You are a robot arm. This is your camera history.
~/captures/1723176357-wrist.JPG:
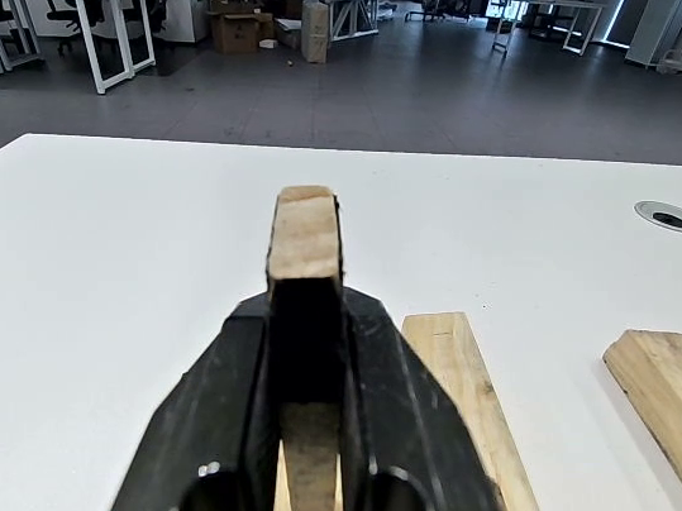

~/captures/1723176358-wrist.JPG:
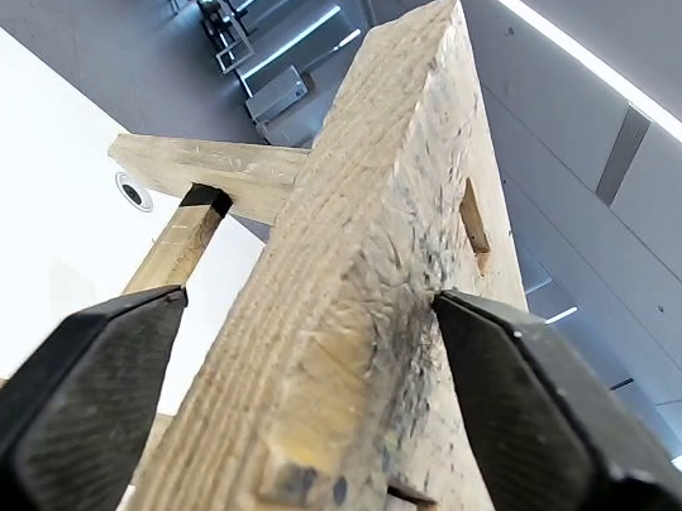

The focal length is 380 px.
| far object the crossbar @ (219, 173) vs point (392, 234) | the crossbar @ (219, 173) |
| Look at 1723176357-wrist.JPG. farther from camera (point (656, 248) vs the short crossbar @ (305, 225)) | point (656, 248) |
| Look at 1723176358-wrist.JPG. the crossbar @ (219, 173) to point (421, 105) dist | 7.7 centimetres |
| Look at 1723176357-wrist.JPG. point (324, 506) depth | 8.9 centimetres |
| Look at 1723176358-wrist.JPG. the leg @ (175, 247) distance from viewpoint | 13.6 centimetres |
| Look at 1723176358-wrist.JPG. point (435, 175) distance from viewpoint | 10.5 centimetres |
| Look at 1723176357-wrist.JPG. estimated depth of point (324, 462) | 7.9 centimetres |
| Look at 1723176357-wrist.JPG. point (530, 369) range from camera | 22.5 centimetres |
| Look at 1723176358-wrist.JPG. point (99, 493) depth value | 6.1 centimetres |
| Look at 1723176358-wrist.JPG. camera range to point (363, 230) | 7.9 centimetres |
